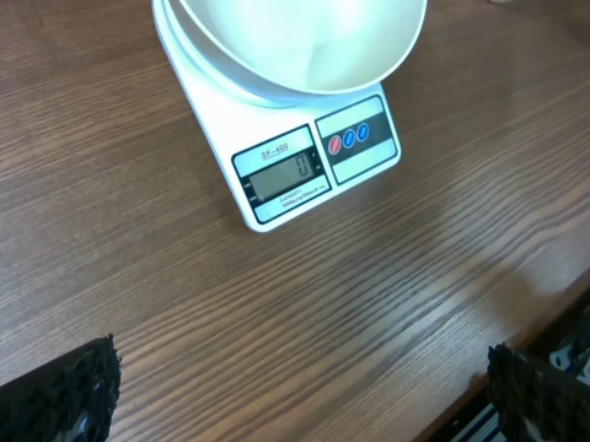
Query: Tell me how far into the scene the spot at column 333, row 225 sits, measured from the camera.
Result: approximately 13.2 inches
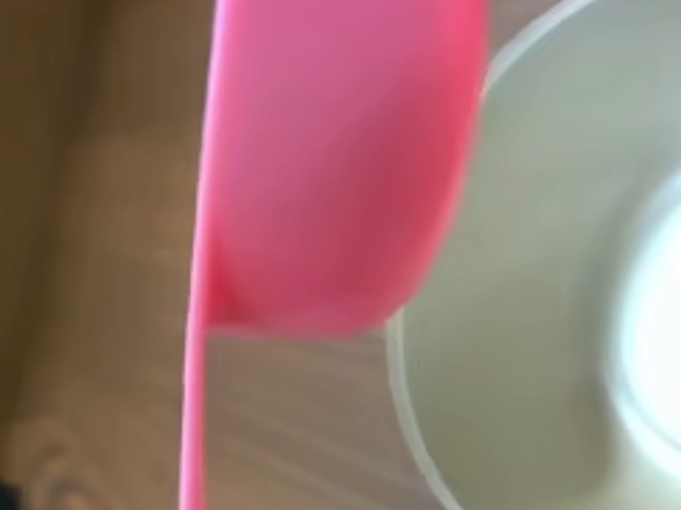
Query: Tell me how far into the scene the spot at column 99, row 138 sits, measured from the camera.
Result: approximately 34.1 inches
